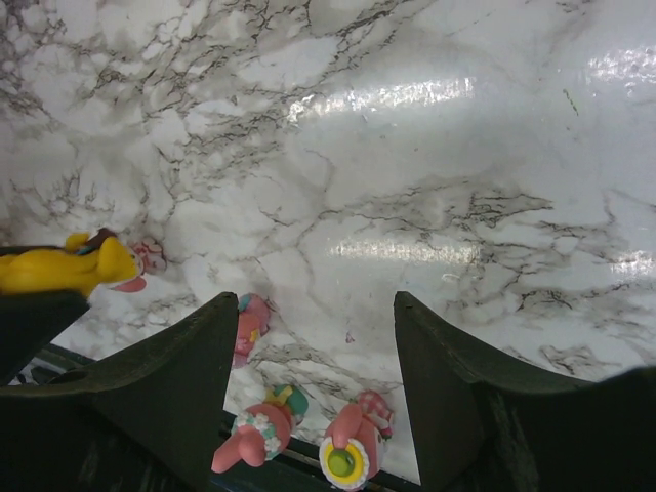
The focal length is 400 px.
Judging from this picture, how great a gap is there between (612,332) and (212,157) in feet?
0.900

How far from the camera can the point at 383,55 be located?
218mm

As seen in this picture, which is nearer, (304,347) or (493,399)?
(493,399)

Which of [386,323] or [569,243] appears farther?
[386,323]

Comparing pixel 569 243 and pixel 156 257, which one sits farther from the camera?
pixel 156 257

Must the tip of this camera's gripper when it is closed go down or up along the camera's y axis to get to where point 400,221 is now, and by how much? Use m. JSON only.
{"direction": "up", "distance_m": 0.035}

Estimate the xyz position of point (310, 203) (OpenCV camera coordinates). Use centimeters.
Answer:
(-1.4, -3.0, 26.9)

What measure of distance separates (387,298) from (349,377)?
75 millimetres

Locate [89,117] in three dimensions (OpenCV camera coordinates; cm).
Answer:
(-21.9, -11.9, 36.2)

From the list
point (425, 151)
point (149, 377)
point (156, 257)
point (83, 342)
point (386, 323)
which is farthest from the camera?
point (83, 342)

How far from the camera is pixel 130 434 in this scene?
2.70 inches

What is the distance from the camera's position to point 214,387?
0.117 metres

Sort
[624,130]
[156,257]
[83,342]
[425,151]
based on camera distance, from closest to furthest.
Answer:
1. [624,130]
2. [425,151]
3. [156,257]
4. [83,342]

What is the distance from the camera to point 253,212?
11.66 inches

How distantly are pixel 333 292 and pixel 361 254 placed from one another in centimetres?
3.8

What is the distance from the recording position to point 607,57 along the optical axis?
0.172m

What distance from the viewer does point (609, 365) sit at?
8.06 inches

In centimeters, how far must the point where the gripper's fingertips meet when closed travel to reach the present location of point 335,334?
14.7

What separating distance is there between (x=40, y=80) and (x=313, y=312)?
35.1 cm

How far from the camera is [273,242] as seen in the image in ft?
0.968

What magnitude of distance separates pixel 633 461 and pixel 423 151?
20.1 cm

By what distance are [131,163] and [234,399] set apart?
0.232 metres

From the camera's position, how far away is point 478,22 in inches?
7.55

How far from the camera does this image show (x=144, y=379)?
0.074 metres

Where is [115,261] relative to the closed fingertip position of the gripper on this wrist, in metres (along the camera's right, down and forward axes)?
(-0.104, -0.013, 0.055)

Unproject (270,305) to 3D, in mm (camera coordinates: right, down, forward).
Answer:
(-47, 45, 314)

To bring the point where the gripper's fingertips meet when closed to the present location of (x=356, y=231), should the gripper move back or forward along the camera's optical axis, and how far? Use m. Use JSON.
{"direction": "forward", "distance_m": 0.108}
